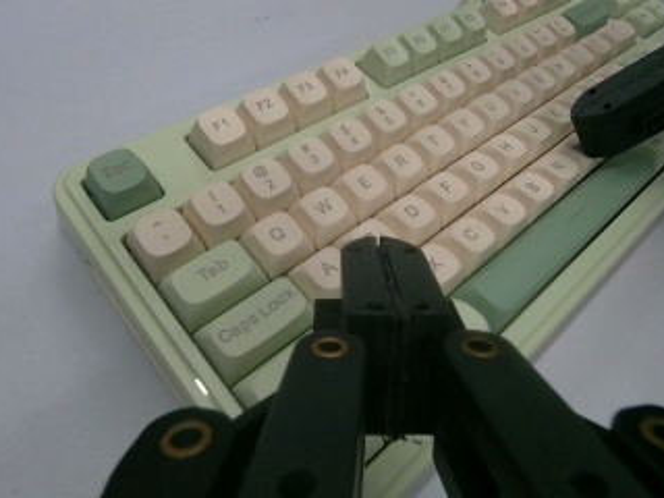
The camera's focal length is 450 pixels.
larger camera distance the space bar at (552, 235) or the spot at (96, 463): the space bar at (552, 235)
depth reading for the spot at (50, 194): 7.0 inches
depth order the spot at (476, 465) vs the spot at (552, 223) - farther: the spot at (552, 223)
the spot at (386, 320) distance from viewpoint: 3.0 inches
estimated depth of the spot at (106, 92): 8.5 inches
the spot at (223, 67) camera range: 9.3 inches
